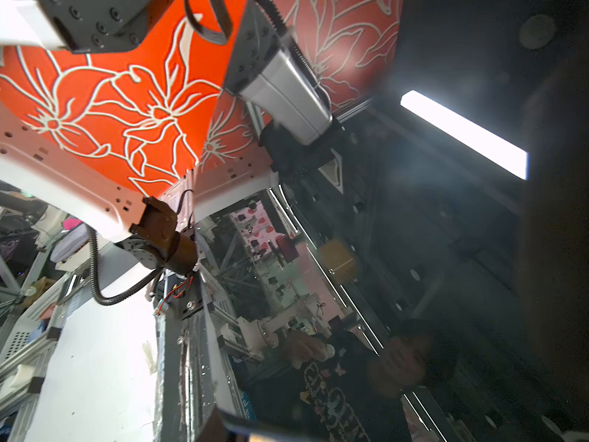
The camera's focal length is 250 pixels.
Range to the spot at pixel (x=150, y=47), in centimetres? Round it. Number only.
48
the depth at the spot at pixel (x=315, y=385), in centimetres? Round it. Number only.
7
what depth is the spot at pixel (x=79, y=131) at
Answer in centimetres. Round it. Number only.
53
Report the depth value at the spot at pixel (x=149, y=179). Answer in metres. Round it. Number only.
0.66
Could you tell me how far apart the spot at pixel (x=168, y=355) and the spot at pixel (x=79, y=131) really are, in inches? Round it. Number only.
20
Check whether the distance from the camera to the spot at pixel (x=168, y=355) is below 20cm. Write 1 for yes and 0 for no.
0
